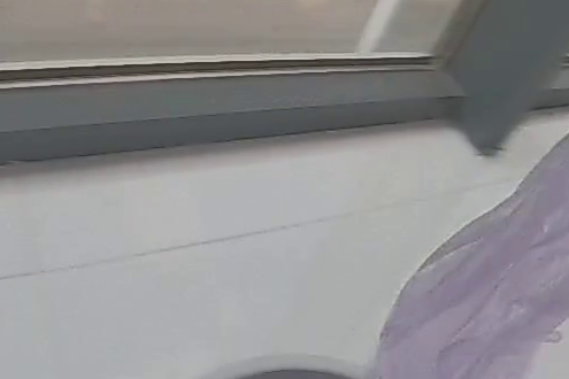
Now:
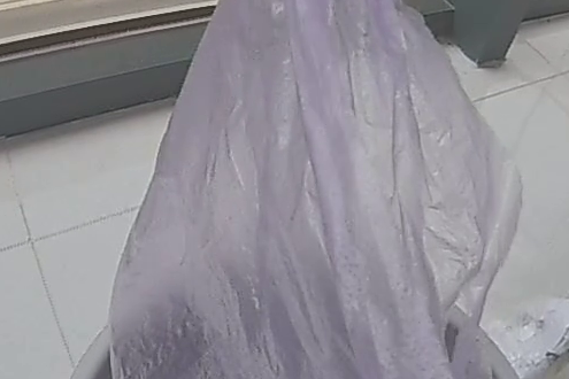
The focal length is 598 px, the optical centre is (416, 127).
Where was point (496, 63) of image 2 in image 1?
[493, 152]
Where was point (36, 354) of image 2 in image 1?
out of view
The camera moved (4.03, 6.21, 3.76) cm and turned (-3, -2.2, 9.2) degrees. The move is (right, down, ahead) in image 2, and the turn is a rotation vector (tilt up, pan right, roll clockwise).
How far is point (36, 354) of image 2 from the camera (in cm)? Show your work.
Same point in image 1: out of view, so can't triangulate
Depth ≈ 43.3 cm
